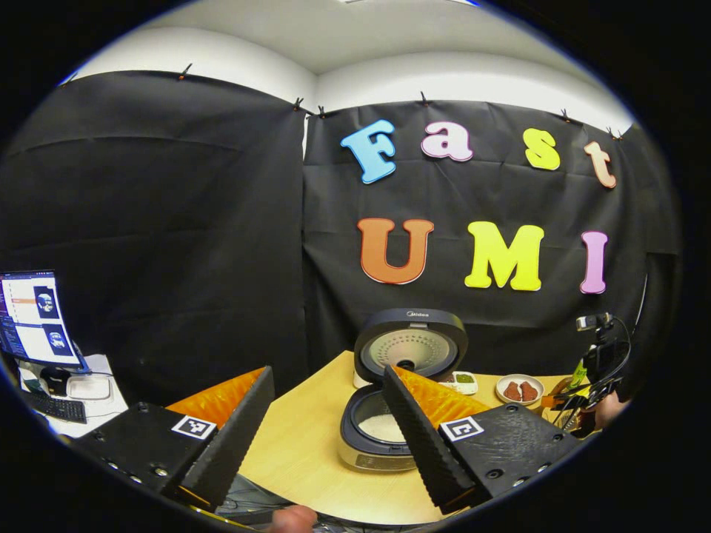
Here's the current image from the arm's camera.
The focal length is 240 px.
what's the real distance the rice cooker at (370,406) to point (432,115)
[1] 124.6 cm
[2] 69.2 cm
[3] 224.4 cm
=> 1
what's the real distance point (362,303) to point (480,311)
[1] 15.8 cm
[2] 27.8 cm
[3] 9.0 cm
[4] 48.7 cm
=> 4
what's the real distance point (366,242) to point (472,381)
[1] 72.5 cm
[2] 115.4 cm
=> 1
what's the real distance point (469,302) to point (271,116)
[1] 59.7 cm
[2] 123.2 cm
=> 2
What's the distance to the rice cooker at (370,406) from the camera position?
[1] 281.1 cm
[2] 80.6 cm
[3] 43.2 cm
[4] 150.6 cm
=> 3
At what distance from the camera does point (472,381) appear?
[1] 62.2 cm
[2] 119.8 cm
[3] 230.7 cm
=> 1
